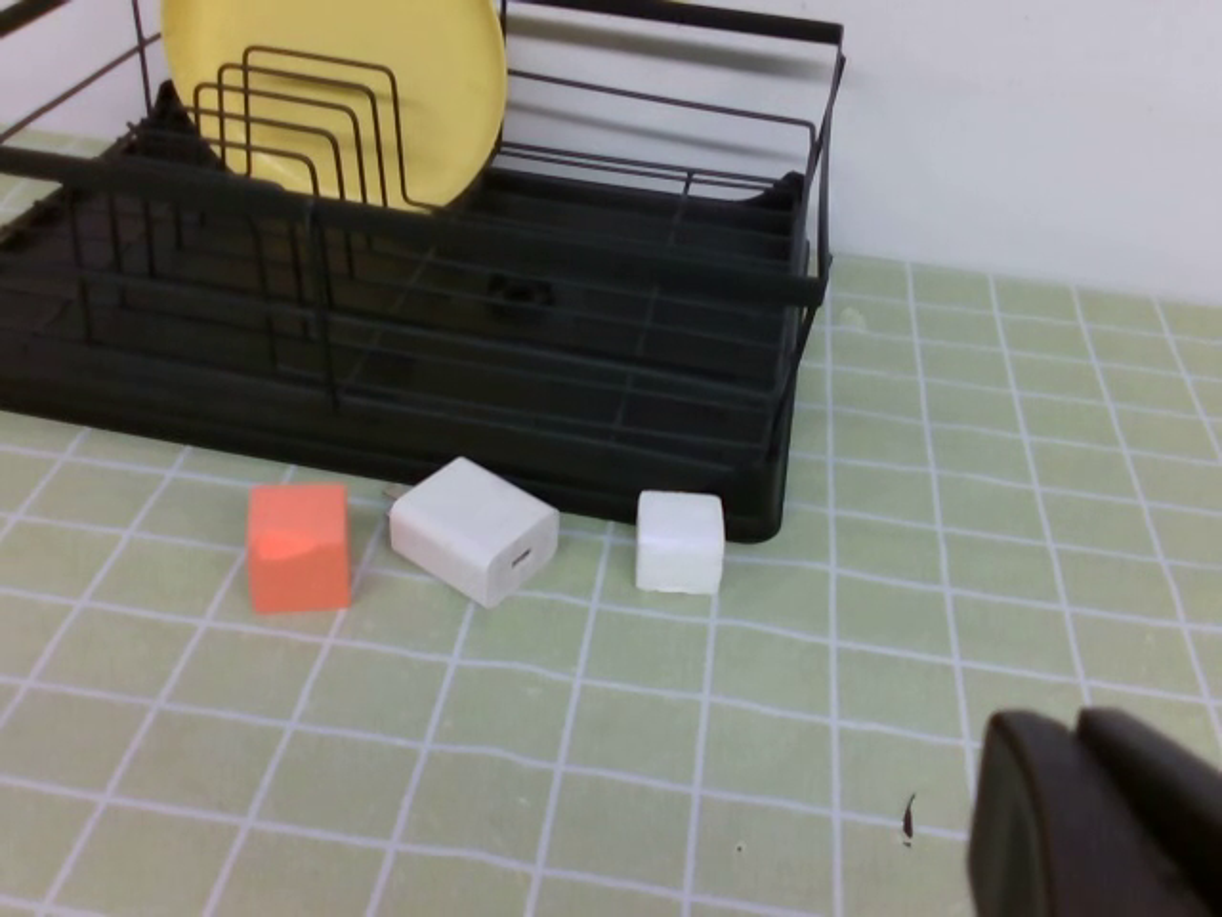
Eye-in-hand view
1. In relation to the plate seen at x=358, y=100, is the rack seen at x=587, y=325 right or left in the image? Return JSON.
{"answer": "right"}
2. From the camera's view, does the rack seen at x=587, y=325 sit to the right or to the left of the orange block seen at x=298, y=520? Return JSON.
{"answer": "right"}
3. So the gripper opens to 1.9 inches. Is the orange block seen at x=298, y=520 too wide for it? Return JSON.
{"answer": false}
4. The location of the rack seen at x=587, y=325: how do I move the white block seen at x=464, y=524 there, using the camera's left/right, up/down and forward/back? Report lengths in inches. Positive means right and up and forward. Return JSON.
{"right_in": 1.9, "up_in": 3.9, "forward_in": 5.4}
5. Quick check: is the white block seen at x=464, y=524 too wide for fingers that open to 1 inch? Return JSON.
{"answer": true}
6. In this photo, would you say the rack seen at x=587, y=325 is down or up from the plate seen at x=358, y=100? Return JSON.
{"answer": "down"}
